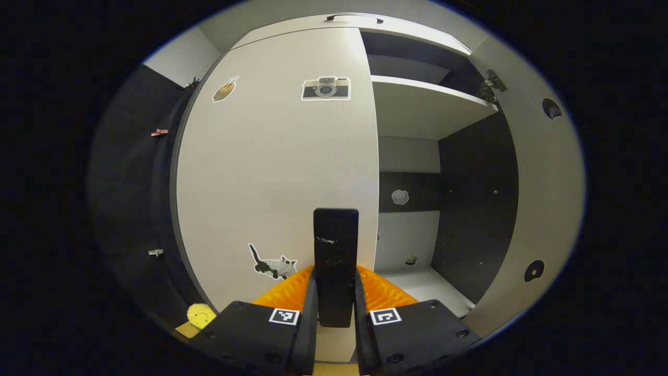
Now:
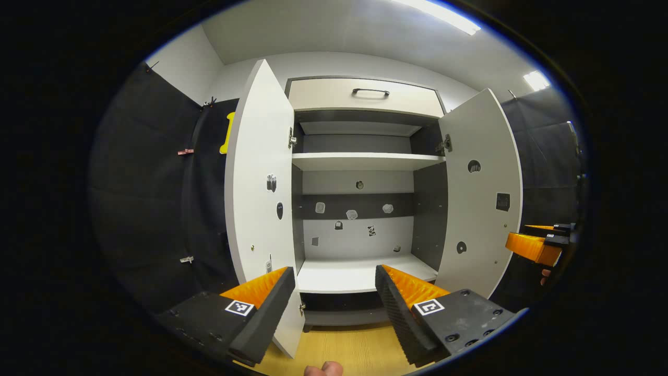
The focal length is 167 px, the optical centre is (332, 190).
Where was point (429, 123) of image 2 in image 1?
[457, 64]
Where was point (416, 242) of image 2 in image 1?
[441, 251]
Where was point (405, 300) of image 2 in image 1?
on the gripper
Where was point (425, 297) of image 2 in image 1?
on the gripper
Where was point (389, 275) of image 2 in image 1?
on the gripper
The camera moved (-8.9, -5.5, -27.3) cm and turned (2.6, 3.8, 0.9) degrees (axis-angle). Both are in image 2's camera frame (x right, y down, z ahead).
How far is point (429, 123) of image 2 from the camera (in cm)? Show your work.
Match in image 1: (457, 64)
Lens distortion: too large to triangulate
Estimated depth ≈ 48.4 cm
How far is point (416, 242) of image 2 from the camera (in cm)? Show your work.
Match in image 1: (441, 251)
Lens distortion: too large to triangulate
Estimated depth ≈ 67.1 cm
